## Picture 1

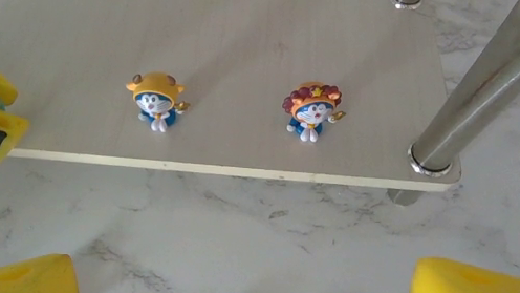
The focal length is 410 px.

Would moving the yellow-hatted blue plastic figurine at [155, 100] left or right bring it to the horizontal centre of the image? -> right
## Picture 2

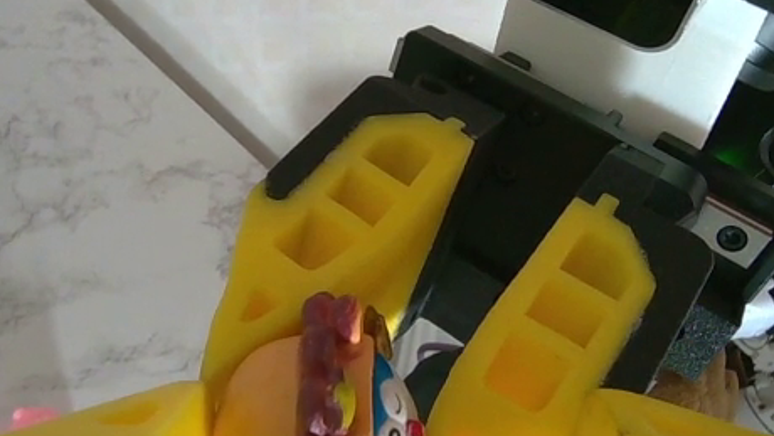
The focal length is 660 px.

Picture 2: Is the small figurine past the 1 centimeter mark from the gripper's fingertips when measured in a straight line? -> Yes
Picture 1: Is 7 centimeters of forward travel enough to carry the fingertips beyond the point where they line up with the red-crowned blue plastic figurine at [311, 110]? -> No
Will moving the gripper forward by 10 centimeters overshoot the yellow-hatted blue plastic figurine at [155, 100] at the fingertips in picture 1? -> No
